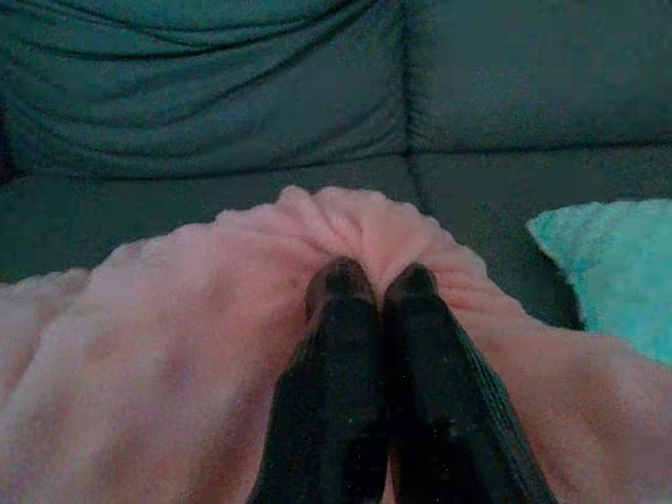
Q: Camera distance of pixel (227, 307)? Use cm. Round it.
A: Its depth is about 10 centimeters.
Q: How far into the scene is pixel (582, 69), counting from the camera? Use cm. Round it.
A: 48 centimeters, roughly.
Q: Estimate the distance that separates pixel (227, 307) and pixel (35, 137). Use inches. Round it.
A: About 20 inches, straight-line.
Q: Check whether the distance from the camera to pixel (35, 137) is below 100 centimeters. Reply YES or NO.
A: YES
